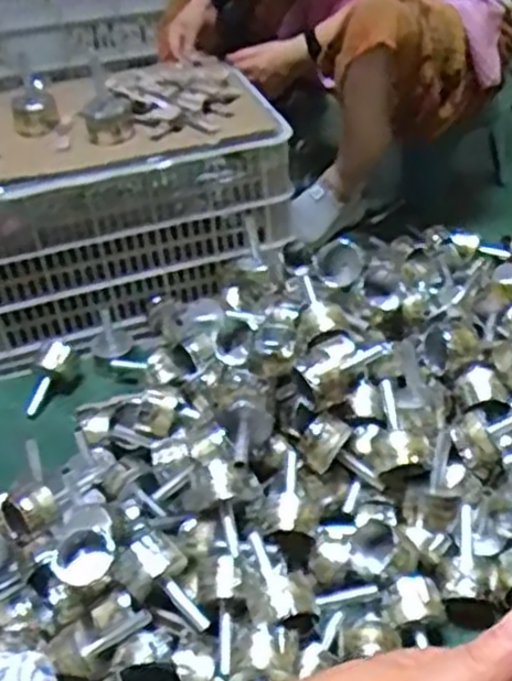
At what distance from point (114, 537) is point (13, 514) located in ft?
0.404

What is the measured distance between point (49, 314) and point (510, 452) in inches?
26.54

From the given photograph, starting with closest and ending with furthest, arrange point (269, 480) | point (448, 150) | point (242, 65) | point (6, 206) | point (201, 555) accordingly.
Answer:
point (201, 555) → point (269, 480) → point (6, 206) → point (242, 65) → point (448, 150)

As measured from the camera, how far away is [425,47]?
109.2 centimetres

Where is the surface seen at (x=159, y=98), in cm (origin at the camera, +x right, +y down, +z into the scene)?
(-13.8, -34.6, 113.3)

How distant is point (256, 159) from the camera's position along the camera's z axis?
1.115 metres

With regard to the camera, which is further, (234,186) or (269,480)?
(234,186)

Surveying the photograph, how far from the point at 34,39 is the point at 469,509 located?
1.418 metres

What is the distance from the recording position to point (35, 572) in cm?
81.5

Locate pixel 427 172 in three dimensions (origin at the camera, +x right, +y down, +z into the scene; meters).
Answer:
(0.332, -0.324, 1.512)

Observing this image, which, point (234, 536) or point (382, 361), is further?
point (382, 361)

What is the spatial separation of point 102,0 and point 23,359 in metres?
0.995

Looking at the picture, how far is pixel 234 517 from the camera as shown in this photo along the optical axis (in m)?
0.821

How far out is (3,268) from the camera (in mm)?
1086

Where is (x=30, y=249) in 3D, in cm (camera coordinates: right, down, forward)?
(-30.5, -12.3, 106.7)

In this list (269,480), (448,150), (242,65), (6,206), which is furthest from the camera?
(448,150)

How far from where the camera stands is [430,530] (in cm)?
81.5

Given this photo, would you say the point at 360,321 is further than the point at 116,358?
No

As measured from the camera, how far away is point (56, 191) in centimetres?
106.0

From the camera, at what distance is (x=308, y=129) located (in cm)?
180.9

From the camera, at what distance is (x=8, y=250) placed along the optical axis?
41.87 inches

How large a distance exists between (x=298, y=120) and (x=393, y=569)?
48.82 inches

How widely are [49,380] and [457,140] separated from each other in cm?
88.0
